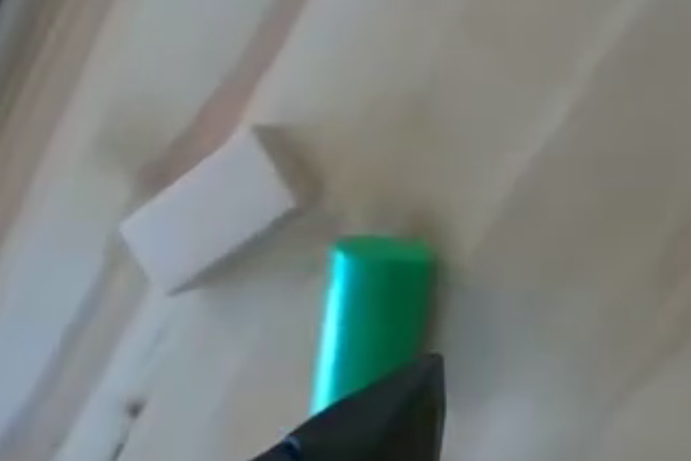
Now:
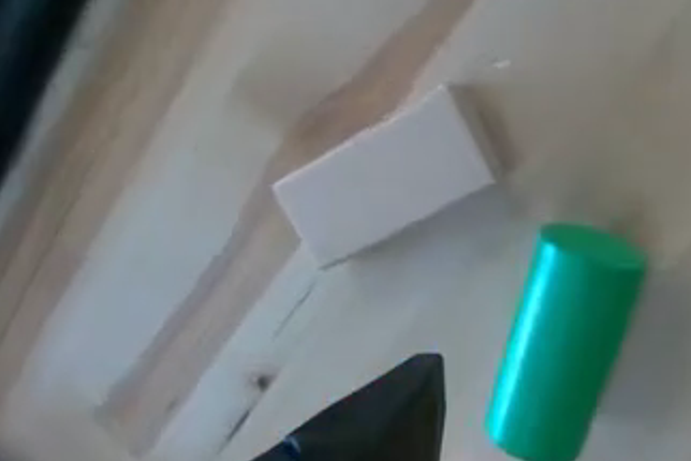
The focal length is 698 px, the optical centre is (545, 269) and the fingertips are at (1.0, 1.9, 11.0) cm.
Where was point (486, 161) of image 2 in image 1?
[290, 188]
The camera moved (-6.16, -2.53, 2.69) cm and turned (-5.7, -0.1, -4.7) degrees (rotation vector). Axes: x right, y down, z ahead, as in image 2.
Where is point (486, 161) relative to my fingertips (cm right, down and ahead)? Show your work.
Match in image 1: (290, 188)
Lens distortion: small
Corrected for the turn = (290, 188) rotated by (5.7, 0.1, 4.7) degrees = (297, 96)
Shift in x = 297 - 486 = -189 px
Pixels from centre = 297 - 545 = -248 px
Depth = (focal length · move right - pixels from centre · move ahead) / shift = (698 · (-6.16) - (-248) · 2.69) / (-189) = (-4299.68 - (-667.12)) / (-189) = -3632.56 / (-189) = 19.2 cm
Right of the camera = (x - centre x) · depth / focal length = (486 - 545) · 19.2 / 698 = -1.6 cm
Down from the camera = (y - centre y) · depth / focal length = (161 - 269) · 19.2 / 698 = -3.0 cm
From the fingertips = (right, down, depth) - fingertips = (-1.6, -3.0, 19.2) - (1.0, 1.9, 11.0) = (-2.6, -4.9, 8.2) cm
Between the fingers? no
